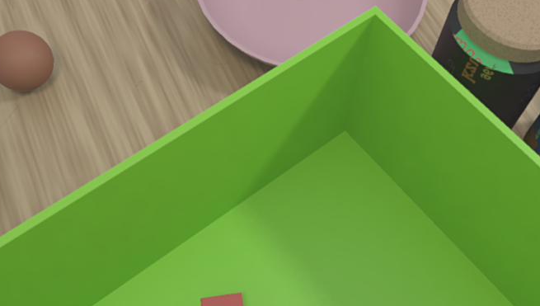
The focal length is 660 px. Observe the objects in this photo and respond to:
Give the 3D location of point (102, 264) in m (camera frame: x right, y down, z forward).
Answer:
(-0.087, 0.058, 0.350)

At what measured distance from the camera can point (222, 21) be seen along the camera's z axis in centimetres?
46.4

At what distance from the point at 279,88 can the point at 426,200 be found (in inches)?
5.21

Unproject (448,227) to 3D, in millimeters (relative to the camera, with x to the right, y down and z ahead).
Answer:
(109, 45, 402)

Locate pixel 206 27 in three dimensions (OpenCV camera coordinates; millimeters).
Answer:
(-46, -91, 487)

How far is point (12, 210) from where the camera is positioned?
16.21 inches

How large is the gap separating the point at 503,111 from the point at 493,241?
8.1cm

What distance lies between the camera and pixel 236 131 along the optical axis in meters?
0.337

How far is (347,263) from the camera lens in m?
0.399

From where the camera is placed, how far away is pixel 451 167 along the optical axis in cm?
36.3

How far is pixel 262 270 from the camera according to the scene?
39.5cm

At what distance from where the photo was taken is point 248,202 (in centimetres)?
41.6

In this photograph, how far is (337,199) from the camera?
0.420m

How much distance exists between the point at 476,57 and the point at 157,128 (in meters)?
0.208

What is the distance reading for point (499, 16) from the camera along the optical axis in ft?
1.171
